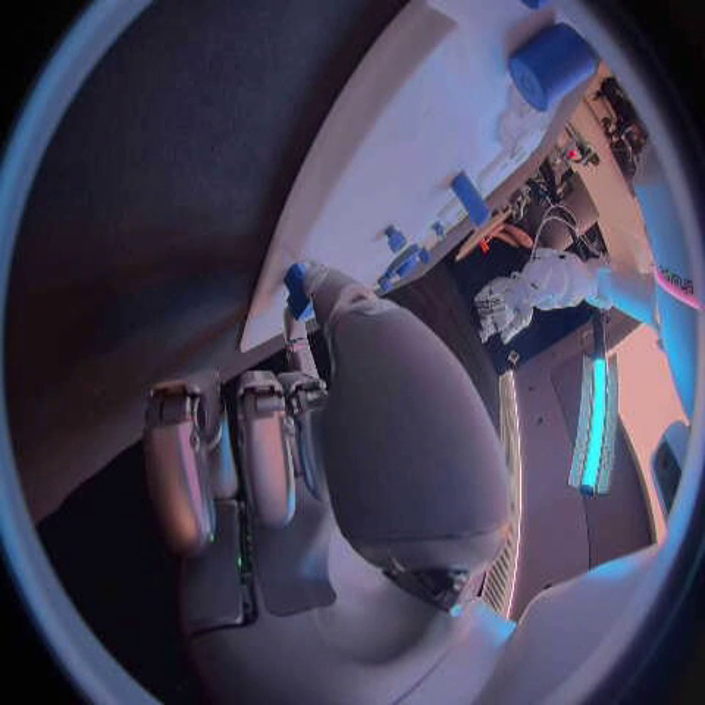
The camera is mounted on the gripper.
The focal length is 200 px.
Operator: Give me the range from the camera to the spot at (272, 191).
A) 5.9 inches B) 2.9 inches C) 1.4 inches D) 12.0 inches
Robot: B)
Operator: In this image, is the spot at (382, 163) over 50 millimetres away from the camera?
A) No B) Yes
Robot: B)
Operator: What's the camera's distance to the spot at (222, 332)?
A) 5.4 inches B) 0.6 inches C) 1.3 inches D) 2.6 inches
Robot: A)
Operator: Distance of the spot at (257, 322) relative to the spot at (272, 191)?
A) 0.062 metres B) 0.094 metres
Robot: B)
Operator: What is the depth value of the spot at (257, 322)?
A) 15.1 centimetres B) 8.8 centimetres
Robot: A)
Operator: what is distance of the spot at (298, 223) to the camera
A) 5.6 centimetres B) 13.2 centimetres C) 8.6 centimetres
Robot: C)
